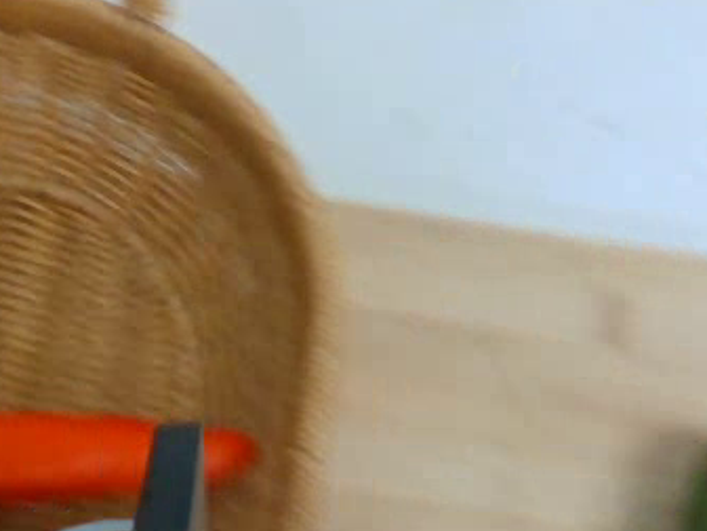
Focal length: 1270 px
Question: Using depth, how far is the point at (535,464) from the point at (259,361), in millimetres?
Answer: About 108 millimetres

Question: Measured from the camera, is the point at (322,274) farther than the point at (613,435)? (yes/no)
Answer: No

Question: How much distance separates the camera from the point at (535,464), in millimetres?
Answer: About 465 millimetres

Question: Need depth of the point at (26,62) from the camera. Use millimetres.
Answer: About 462 millimetres

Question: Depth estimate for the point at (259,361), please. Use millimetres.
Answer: About 440 millimetres

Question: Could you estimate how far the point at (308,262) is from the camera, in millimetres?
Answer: About 416 millimetres

